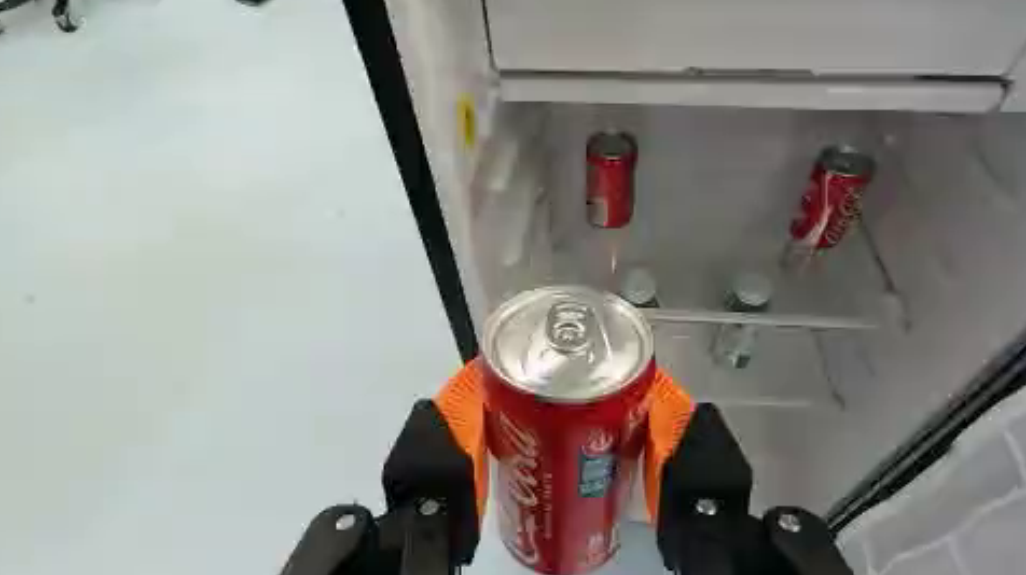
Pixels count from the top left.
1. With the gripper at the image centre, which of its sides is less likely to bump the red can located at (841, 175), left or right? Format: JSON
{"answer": "left"}
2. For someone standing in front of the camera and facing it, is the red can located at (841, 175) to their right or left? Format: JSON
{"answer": "left"}
